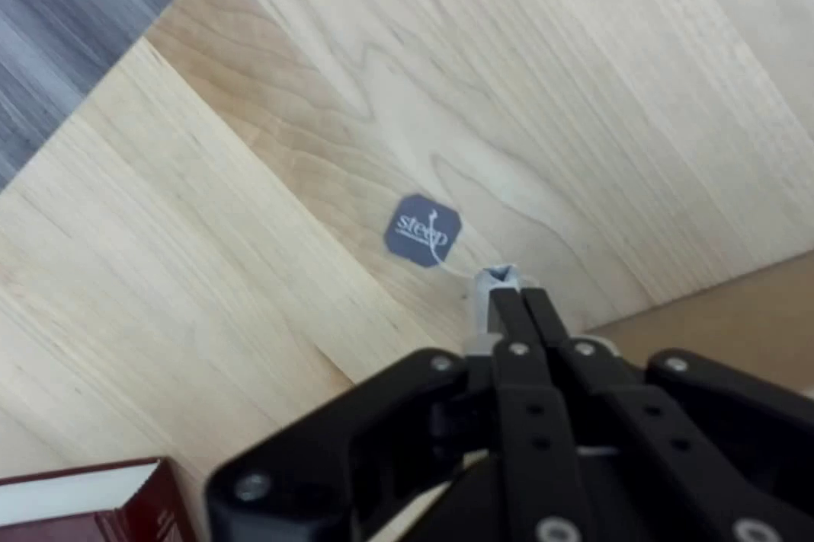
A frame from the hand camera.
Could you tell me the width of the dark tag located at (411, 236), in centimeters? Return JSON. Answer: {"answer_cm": 2.8}
